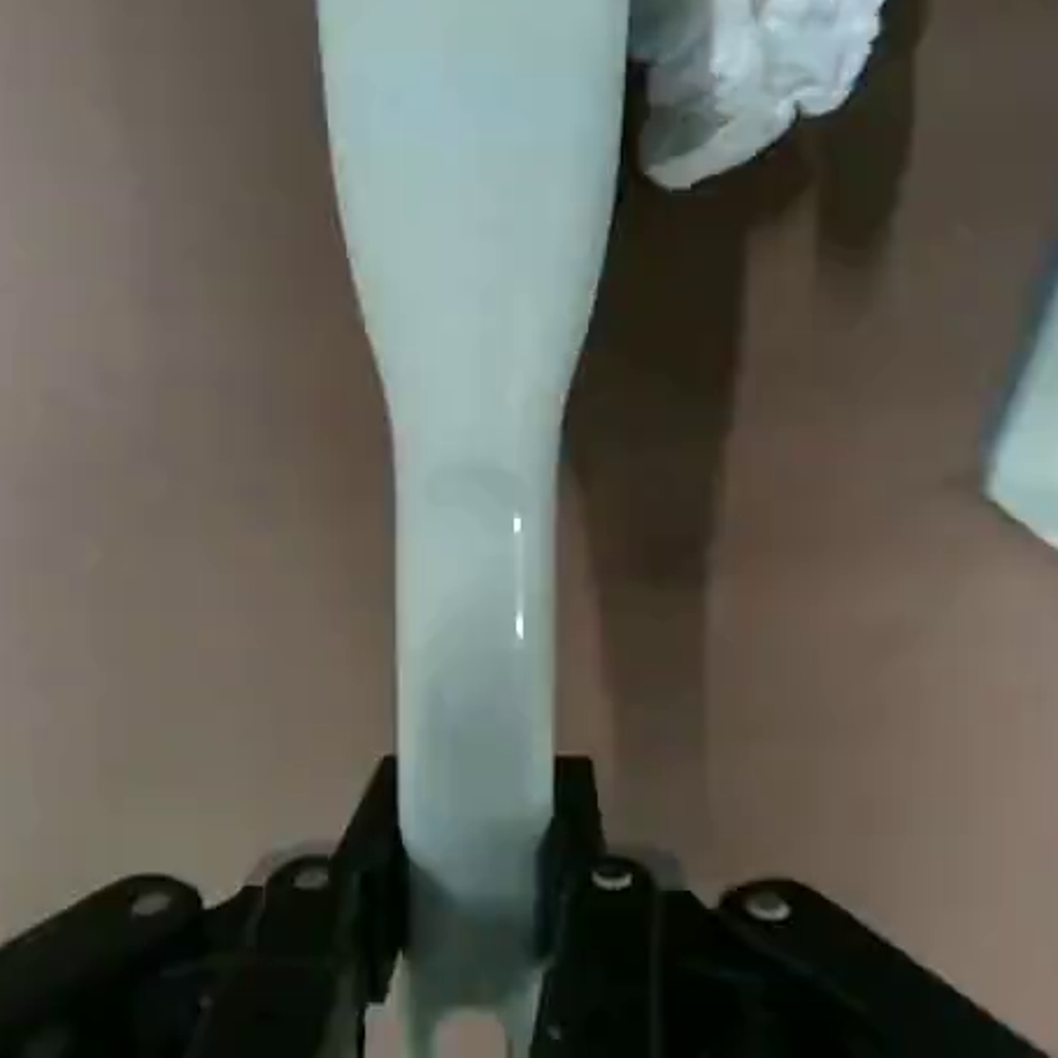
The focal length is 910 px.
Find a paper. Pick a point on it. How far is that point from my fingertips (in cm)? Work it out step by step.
Where the fingertips would meet: at (488, 805), depth ≈ 15.6 cm
Paper: at (763, 47), depth ≈ 15.3 cm
Ahead = object depth - fingertip depth = 15.3 - 15.6 = -0.3 cm
Right of the fingertips ≈ 4.7 cm
Down from the fingertips ≈ -13.0 cm
Total distance = √(ahead² + right² + down²) = √((-0.3)² + 4.7² + (-13.0)²) = 13.8 cm
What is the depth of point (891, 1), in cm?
15.0
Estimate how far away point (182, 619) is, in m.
0.212
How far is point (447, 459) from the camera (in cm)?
13.0
